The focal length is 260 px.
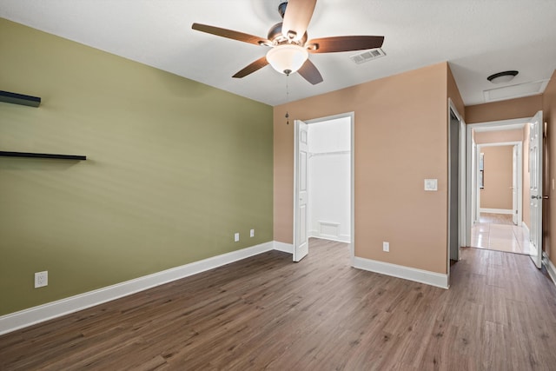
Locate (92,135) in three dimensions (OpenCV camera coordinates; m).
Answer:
(-1.86, -0.51, 2.62)

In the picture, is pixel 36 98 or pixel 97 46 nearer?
pixel 36 98

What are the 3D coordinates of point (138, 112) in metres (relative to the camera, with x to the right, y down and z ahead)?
(-1.58, -0.83, 2.94)

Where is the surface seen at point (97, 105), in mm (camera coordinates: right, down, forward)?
(-1831, -812, 2645)

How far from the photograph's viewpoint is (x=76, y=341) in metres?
2.04

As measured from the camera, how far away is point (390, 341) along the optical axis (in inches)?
79.7

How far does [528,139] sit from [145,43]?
7.17 meters

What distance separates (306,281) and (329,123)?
3499 millimetres

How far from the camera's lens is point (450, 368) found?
172cm

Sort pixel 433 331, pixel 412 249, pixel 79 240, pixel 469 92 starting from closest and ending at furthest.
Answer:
pixel 433 331 → pixel 79 240 → pixel 412 249 → pixel 469 92

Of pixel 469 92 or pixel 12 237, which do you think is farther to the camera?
pixel 469 92

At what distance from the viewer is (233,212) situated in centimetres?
401

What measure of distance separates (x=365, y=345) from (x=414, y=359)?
332mm

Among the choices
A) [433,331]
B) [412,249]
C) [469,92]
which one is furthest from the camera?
[469,92]

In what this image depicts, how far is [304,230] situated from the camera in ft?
13.8

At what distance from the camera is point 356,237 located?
144 inches

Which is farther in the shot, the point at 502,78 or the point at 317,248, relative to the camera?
the point at 317,248

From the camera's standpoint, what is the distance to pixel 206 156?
11.9ft

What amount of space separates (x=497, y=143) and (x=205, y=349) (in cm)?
860

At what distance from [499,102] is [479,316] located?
12.5 feet

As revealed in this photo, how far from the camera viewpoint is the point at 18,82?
2225 millimetres

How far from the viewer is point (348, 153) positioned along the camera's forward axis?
5.29m

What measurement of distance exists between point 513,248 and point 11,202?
6.96 meters
